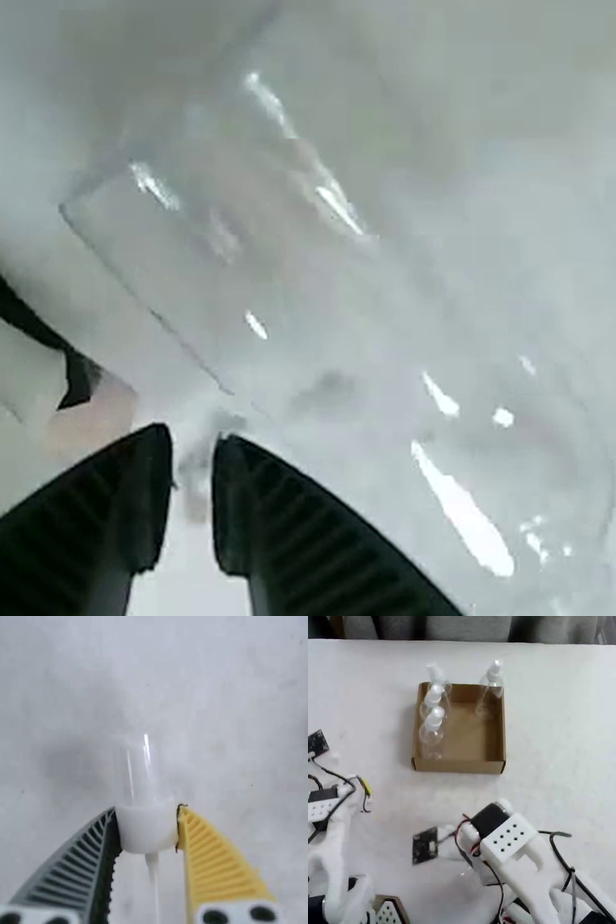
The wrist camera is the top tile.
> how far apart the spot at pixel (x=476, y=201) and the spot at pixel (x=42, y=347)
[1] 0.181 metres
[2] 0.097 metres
[2]
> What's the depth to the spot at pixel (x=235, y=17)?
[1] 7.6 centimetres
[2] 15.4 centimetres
[2]
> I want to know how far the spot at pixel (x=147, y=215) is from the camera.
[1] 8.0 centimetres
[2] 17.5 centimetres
[2]
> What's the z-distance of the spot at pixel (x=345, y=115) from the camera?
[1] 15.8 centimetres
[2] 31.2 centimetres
[1]
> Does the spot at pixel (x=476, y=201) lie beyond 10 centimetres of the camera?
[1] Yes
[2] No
[1]
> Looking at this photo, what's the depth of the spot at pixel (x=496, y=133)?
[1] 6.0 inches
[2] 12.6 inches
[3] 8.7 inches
[1]
